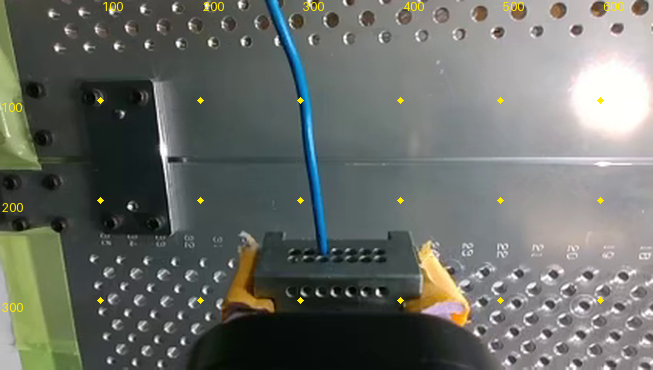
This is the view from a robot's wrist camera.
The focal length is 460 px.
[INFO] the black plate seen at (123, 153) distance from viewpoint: 0.296 meters.
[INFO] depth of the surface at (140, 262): 0.319 meters.
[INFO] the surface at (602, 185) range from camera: 0.263 meters.
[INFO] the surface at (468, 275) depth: 0.288 meters.
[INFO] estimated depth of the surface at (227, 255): 0.308 meters.
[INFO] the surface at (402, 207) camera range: 0.283 meters.
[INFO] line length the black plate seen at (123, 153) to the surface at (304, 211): 0.120 meters.
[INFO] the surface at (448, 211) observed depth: 0.280 meters.
